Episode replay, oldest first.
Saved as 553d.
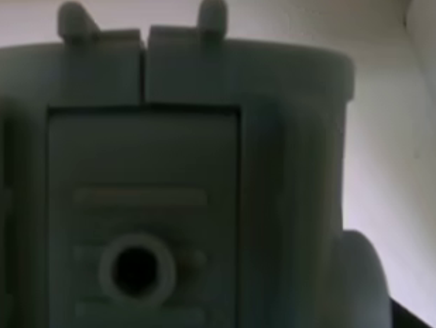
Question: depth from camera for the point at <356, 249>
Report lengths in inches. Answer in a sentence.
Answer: The z-distance from the camera to the point at <356, 249> is 2.7 inches.

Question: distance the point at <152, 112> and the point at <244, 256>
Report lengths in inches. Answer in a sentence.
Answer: The vector from the point at <152, 112> to the point at <244, 256> has a length of 0.8 inches.

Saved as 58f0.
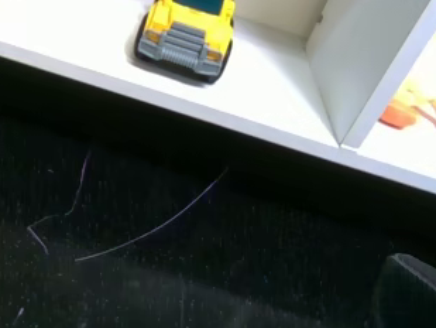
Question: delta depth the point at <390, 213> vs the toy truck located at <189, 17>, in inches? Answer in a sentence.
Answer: From the viewpoint, the point at <390, 213> is farther than the toy truck located at <189, 17> by approximately 6.4 inches.

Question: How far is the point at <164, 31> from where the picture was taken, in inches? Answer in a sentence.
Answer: From the viewpoint of this photo, the point at <164, 31> is 11.3 inches away.

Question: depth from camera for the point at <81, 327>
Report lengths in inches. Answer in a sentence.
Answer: In this image, the depth of the point at <81, 327> is roughly 9.7 inches.

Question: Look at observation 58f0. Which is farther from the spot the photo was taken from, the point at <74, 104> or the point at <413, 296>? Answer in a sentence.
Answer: As for the point at <74, 104> and the point at <413, 296>, the farther away is the point at <74, 104>.

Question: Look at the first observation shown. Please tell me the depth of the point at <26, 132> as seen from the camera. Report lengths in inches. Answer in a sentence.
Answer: The distance from the camera to the point at <26, 132> comes out to 2.1 inches.

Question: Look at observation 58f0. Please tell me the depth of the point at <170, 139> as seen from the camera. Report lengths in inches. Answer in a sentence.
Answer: The distance from the camera to the point at <170, 139> is 16.6 inches.

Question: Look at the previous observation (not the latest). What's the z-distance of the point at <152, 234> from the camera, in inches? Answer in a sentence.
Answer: The point at <152, 234> has a depth from the camera of 2.1 inches.

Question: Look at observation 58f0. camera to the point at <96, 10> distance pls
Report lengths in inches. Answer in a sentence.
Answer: Seen from the camera, the point at <96, 10> lies at a depth of 14.3 inches.

